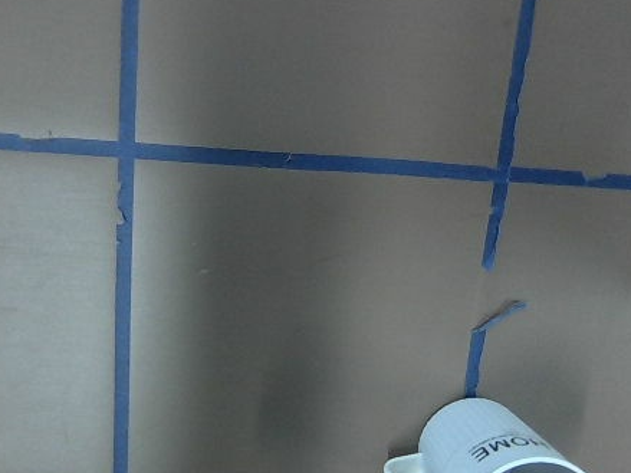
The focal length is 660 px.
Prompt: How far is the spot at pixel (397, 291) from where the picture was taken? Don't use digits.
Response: Four hundred sixty-two millimetres

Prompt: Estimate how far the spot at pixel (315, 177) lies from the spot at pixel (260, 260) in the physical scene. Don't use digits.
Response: Sixty-six millimetres

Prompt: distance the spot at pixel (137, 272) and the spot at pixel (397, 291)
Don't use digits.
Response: One hundred seventy-seven millimetres

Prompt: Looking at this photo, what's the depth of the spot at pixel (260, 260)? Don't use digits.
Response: Four hundred forty-five millimetres

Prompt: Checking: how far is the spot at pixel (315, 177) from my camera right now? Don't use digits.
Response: Four hundred forty-one millimetres

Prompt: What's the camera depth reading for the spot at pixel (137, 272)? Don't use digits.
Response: Four hundred thirty-four millimetres

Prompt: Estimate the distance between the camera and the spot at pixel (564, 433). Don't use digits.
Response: Four hundred ninety-seven millimetres

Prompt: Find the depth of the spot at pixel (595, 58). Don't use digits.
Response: Four hundred fifty-six millimetres

